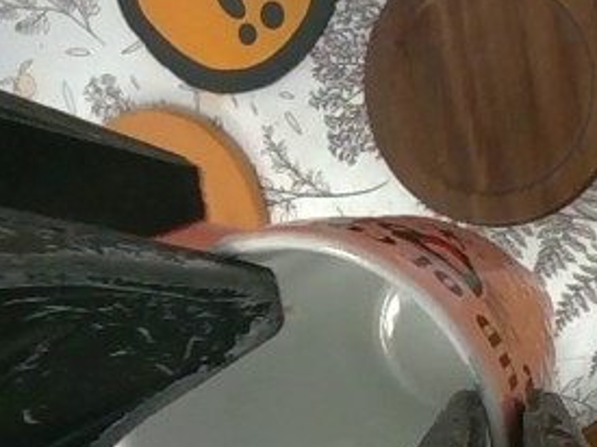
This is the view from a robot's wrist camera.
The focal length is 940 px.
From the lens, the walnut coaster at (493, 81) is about 11.8 in away.
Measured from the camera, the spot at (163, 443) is 6.3 in away.
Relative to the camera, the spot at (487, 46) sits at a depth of 11.8 in.
